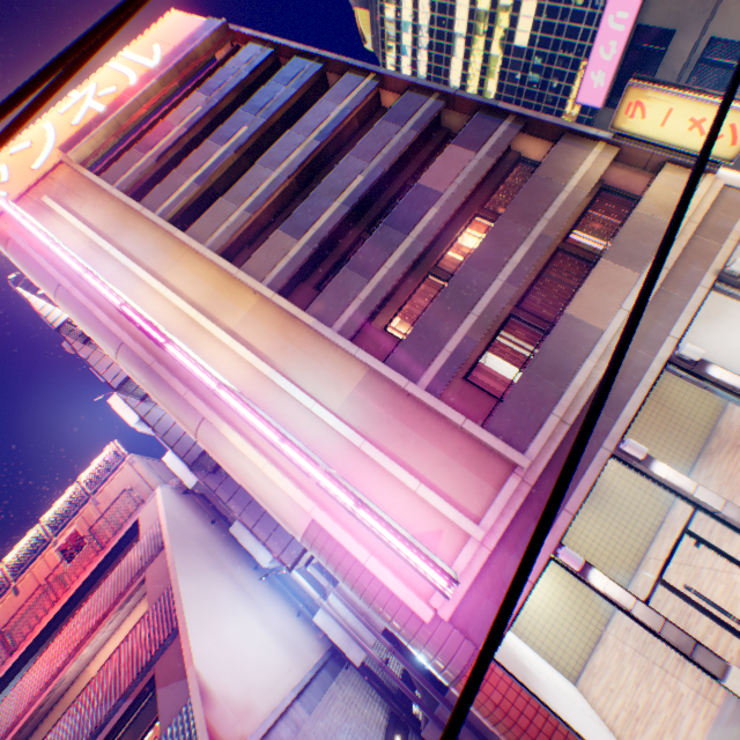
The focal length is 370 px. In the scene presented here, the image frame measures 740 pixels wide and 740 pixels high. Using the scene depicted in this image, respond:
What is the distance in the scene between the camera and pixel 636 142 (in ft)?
37.0

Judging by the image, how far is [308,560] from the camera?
11.4 m

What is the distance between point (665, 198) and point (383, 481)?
11.4 metres

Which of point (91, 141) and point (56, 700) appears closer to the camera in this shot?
point (56, 700)

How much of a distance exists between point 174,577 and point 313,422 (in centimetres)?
688

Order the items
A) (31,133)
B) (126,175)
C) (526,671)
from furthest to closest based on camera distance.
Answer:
1. (31,133)
2. (126,175)
3. (526,671)

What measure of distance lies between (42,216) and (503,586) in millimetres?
22106

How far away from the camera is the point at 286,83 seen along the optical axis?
16125mm

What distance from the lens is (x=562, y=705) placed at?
8586mm

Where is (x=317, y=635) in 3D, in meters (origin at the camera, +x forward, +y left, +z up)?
(14.15, 2.01, -10.15)

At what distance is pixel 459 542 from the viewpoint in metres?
8.56

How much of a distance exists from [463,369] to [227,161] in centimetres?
1264

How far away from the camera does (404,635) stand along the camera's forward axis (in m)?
8.29

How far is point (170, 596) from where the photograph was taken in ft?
36.8

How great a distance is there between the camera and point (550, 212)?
11234 millimetres

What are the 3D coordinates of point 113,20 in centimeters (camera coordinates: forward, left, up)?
(156, 108, 148)

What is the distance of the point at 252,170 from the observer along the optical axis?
14430 millimetres

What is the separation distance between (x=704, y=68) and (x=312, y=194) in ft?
63.7

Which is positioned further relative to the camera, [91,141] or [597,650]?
[91,141]

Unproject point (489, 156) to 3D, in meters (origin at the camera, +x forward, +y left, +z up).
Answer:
(12.48, -4.04, 7.20)

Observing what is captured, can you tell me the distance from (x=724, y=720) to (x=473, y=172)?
1496 cm

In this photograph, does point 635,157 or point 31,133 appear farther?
point 31,133

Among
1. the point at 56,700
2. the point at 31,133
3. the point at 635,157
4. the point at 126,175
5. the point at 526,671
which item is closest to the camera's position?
the point at 526,671
